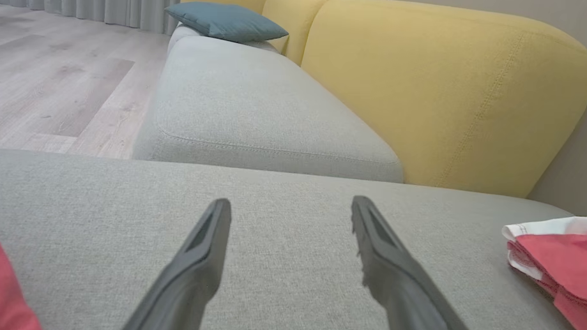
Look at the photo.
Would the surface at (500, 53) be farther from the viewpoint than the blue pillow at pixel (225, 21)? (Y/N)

N.

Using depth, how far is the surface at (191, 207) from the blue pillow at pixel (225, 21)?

~143.7 centimetres.

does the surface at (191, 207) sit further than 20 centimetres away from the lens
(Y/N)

Y.

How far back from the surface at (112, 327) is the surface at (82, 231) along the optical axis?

~6.3 centimetres.

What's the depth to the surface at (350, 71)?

~108.9 centimetres.

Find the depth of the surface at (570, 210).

~68.5 centimetres.

